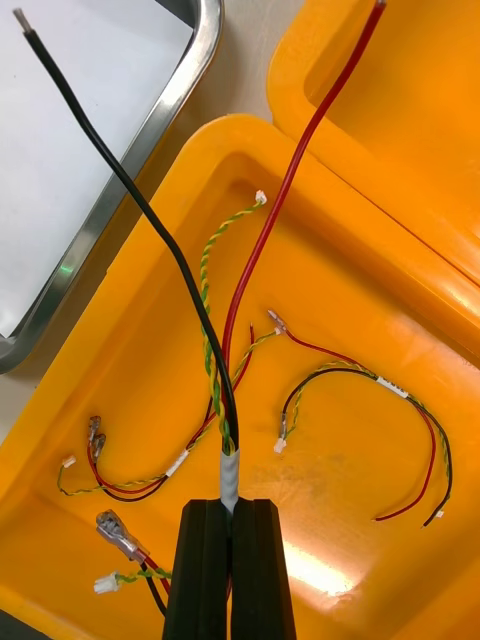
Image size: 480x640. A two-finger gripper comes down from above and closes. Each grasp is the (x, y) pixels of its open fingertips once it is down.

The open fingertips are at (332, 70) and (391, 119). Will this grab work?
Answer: No

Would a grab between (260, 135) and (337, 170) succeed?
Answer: Yes

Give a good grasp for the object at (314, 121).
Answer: [[270, 137], [326, 166]]

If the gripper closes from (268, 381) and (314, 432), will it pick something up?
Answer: No

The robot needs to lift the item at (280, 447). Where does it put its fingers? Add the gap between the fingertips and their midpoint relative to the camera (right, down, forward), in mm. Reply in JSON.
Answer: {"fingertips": [[246, 422], [318, 442]], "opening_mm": 51, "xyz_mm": [35, 76, 266]}

